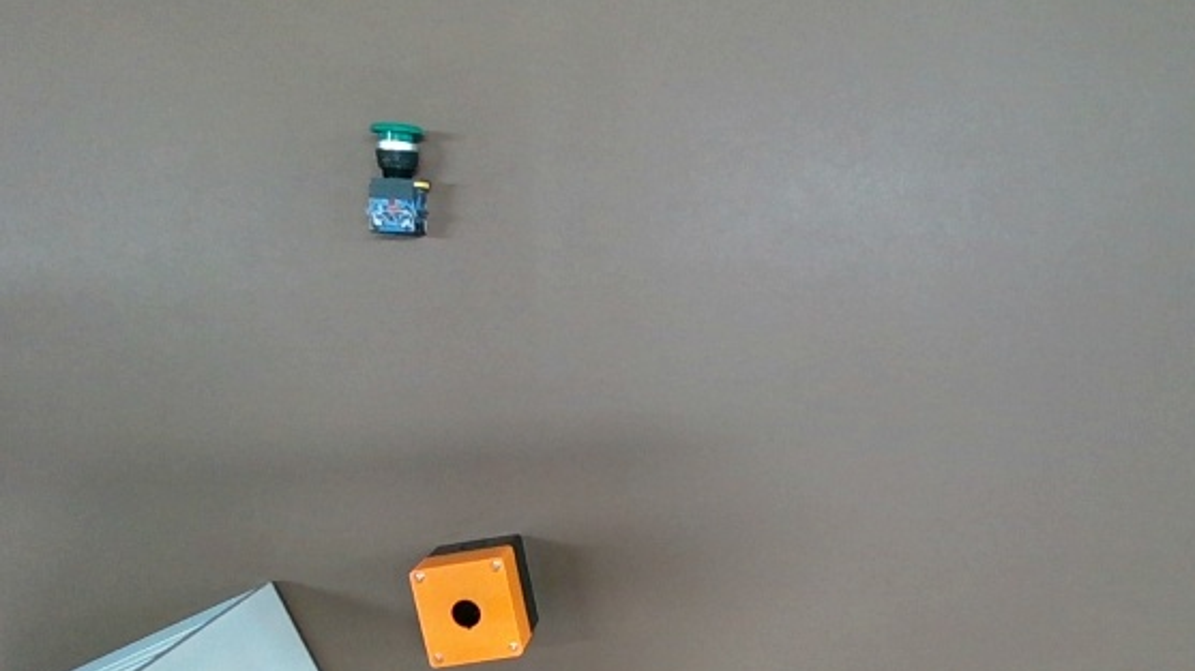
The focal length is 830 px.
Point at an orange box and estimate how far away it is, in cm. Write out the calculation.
Pixel: (475, 597)
Opposite edges: (419, 614), (530, 591)
Span in the image = √((530 - 419)² + (614 - 591)²) = 113 px
Physical span ≈ 8.3 cm
Distance from the camera = focal length · physical span / span in the image = 830 · 8.3 / 113 = 61.0 cm
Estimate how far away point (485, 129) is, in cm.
62.2
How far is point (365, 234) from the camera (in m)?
0.64
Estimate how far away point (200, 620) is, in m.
0.63
